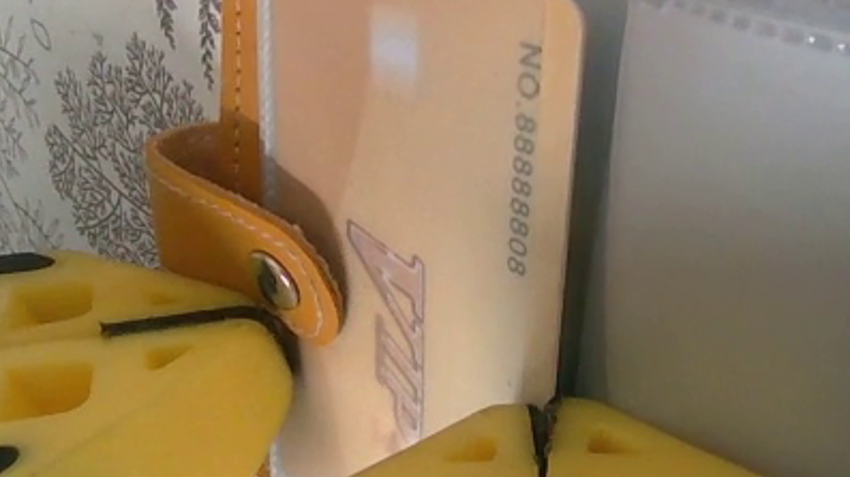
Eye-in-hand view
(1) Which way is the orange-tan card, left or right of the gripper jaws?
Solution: left
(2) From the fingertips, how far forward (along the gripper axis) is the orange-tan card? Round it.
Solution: ~0.02m
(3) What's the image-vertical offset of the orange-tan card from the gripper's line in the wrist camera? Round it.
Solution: up by 0.04m
